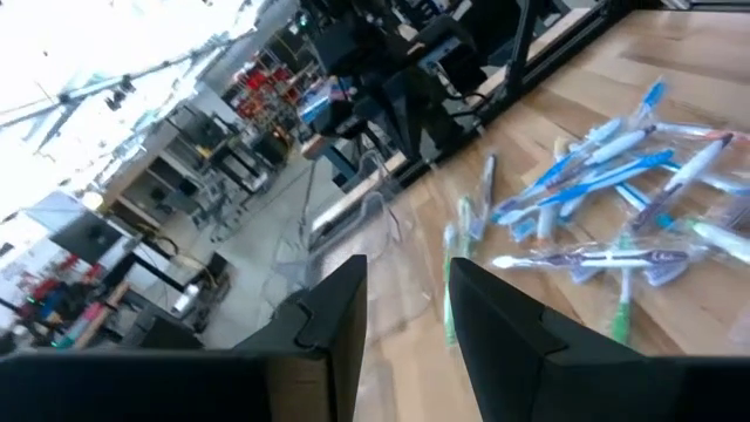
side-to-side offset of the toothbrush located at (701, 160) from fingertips right 0.279 m
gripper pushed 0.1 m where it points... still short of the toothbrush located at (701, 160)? yep
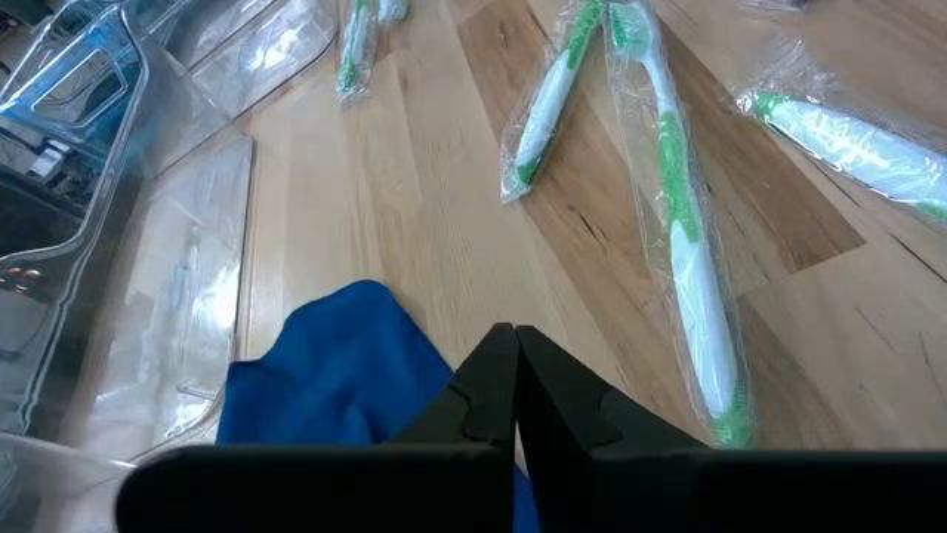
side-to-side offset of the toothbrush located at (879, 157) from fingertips right 0.104 m
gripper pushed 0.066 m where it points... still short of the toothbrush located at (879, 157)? nope
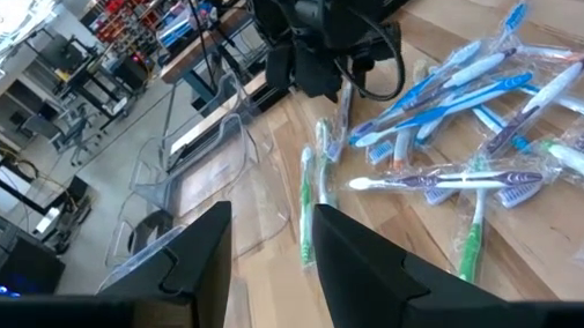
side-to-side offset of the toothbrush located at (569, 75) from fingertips right 0.280 m
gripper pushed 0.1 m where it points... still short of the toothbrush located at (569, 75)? yep
